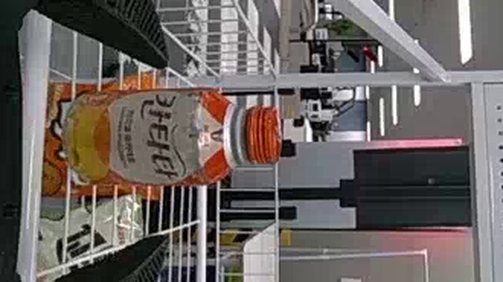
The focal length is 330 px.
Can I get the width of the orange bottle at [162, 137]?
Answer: approx. 5.9 cm
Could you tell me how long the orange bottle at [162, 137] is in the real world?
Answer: approx. 13.0 cm
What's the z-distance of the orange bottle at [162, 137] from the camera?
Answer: approx. 19.2 cm
